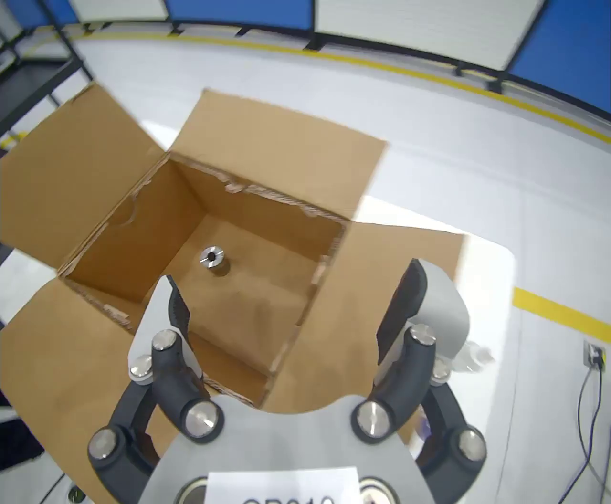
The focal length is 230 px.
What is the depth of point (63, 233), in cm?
28.7
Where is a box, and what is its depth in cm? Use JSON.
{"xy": [270, 184], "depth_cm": 31.4}
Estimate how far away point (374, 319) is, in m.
0.214
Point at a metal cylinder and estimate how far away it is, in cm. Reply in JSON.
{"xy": [213, 257], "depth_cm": 39.6}
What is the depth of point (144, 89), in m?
1.727
